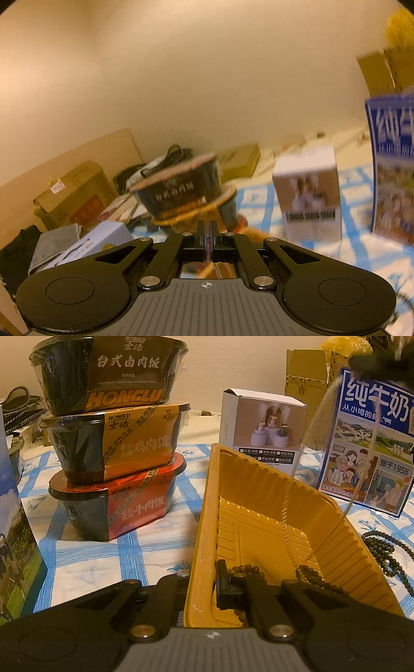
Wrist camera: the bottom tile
dist the blue milk carton located at (377,442) to the yellow tray located at (282,527) (millimetres)	287
the blue milk carton located at (377,442) distance from lens (millimetres)	374
distance point (229,541) to the white box located at (264,429) (millimetres)	224
the white box located at (264,429) camera depth (millimetres)	380
depth at point (35,472) (millimetres)	459
point (35,472)–point (353,483) distance (millimetres)	734
